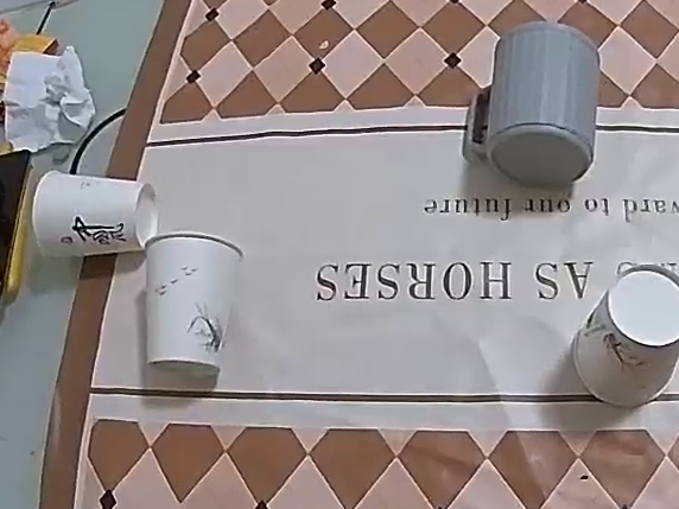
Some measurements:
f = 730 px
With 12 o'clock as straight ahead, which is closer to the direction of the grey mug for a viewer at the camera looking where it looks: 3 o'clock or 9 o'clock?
3 o'clock
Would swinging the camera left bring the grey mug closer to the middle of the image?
no
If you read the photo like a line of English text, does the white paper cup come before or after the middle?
after
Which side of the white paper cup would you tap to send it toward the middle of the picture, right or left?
right
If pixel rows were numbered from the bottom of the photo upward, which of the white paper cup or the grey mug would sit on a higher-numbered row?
the grey mug
